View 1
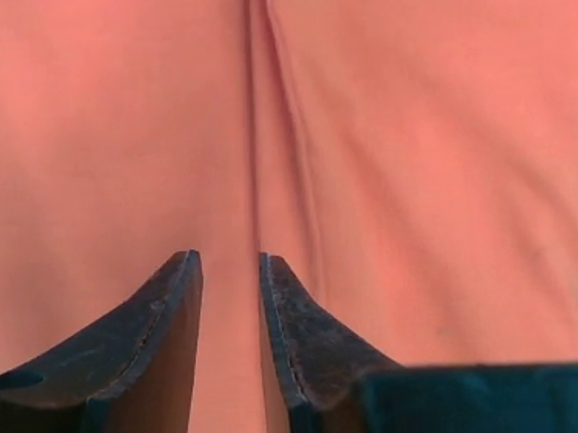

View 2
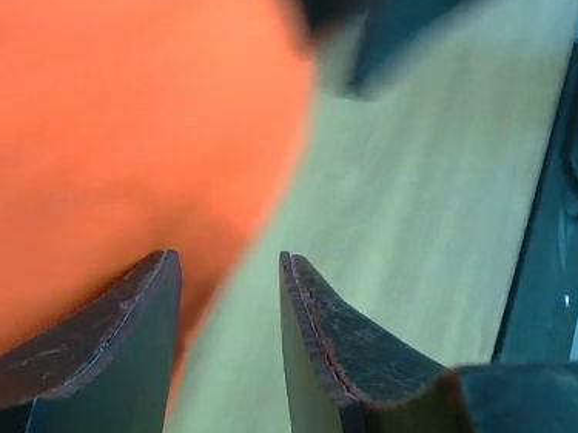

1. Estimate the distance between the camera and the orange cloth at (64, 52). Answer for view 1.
0.165 m
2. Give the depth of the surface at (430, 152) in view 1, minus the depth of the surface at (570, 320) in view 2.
-0.293 m
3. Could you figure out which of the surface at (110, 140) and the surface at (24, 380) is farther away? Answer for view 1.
the surface at (110, 140)
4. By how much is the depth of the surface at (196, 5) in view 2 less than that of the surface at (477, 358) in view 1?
0.039 m
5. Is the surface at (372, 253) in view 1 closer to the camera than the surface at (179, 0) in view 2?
no
